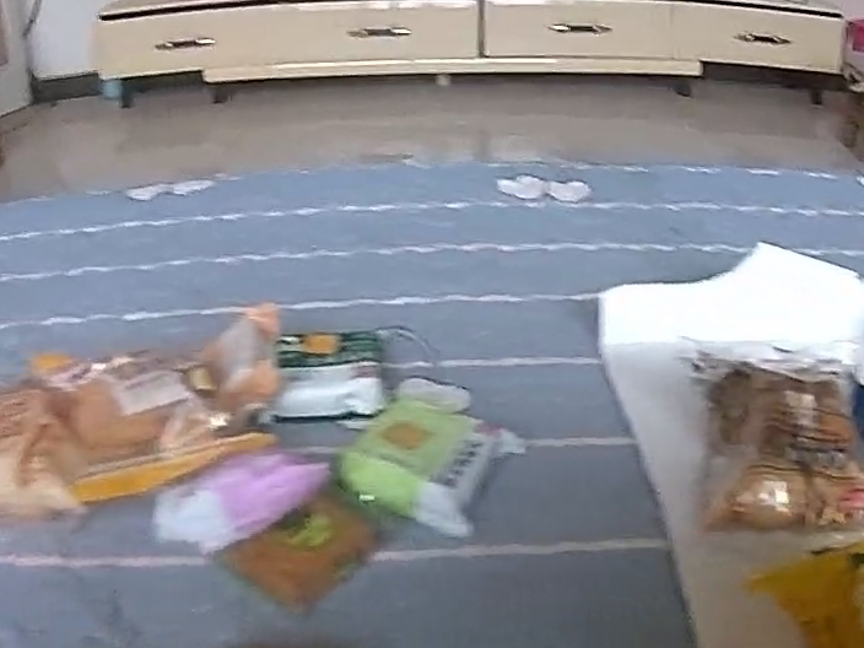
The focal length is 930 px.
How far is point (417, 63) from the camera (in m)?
2.42
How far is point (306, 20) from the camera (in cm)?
233.3
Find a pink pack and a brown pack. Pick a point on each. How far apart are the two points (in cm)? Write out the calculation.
Pink pack: pixel (244, 497), depth: about 31.1 cm
Brown pack: pixel (306, 552), depth: about 32.1 cm
Difference across the image: about 2.8 cm
Depth difference = 32.1 - 31.1 = 1.0 cm
Distance = sqrt(difference across the image^2 + depth difference^2) = sqrt(2.8^2 + 1.0^2) = 3.0 cm
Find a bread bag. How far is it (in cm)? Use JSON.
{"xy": [60, 436], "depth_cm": 33.8}
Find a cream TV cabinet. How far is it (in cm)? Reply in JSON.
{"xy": [465, 19], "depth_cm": 233.9}
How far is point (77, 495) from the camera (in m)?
0.32
